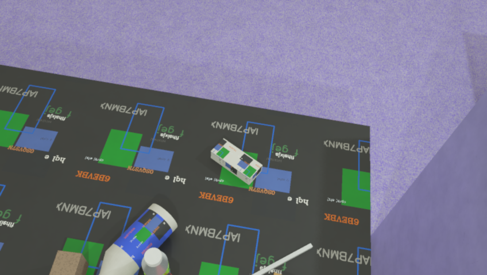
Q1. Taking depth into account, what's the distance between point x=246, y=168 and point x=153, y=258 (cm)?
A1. 30.1

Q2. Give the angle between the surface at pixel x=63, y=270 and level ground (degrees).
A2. 0

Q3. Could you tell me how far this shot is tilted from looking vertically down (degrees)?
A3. 35

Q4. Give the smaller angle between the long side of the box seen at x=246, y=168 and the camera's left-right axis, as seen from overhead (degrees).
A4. 38

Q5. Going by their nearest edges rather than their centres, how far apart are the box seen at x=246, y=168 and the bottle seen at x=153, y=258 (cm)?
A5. 24.8

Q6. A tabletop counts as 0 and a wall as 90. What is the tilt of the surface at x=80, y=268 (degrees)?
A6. 90

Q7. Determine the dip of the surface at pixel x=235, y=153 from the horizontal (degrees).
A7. 0

